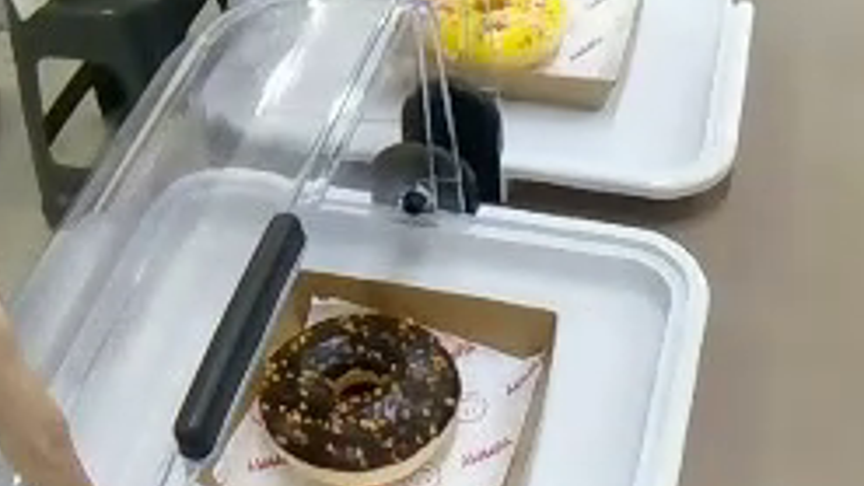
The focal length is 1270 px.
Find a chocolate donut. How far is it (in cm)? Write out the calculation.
Pixel: (362, 389)
Endpoints: (273, 443), (448, 356)
Size in pixels = sqrt((448 - 273)**2 + (443 - 356)**2) = 195 px
True size ~ 9.1 cm
Distance from the camera = focal length * true size / size in pixels = 1270 * 9.1 / 195 = 59.3 cm
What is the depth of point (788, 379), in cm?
62.9
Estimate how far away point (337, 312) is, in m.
0.617
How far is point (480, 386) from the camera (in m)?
0.603
